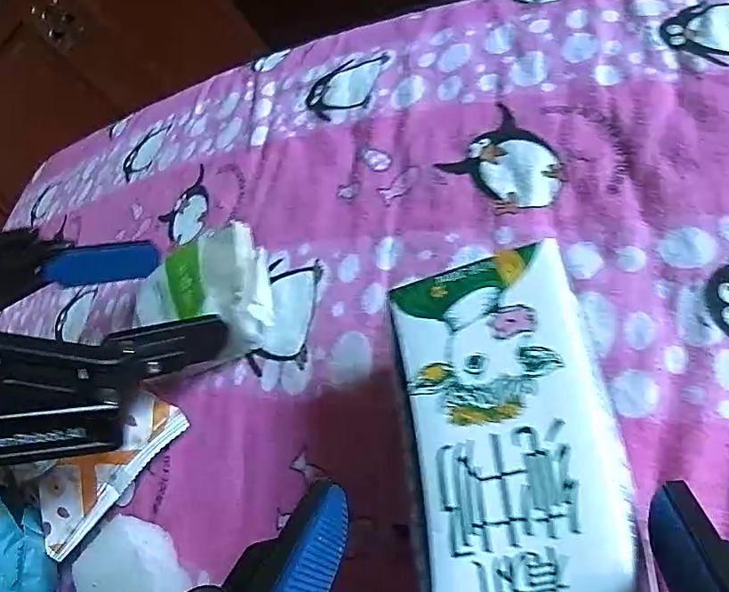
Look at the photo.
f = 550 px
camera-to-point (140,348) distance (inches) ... 7.5
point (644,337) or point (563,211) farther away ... point (563,211)
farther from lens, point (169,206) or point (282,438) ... point (169,206)
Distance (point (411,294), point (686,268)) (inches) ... 3.4
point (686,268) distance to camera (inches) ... 5.8
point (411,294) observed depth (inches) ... 5.7
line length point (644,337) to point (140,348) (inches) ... 6.7
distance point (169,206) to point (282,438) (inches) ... 7.7
